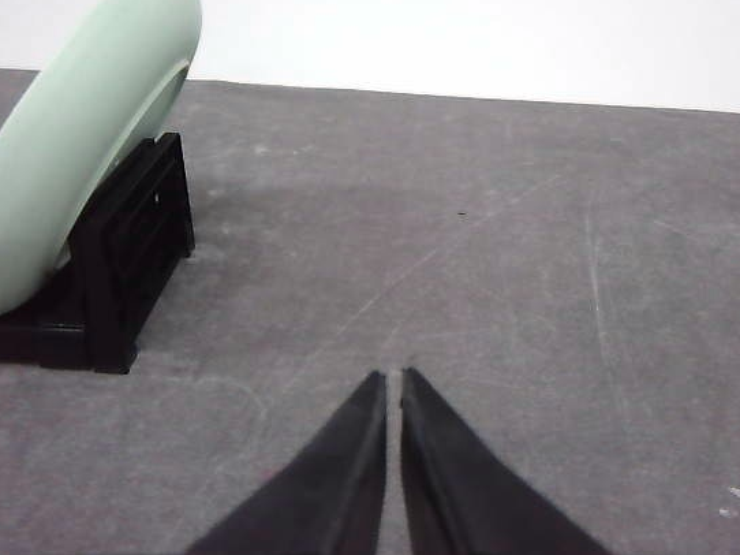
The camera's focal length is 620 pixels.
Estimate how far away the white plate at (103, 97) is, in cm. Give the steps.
Real size ≈ 4.4 cm
Edges: (17, 105), (107, 172)
Apparent size = √((107 - 17)² + (172 - 105)²) = 112 px
Distance = focal length · real size / apparent size = 620 · 4.4 / 112 = 24.4 cm
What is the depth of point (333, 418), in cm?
10.2
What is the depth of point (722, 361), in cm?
33.4
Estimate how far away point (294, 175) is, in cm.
50.5
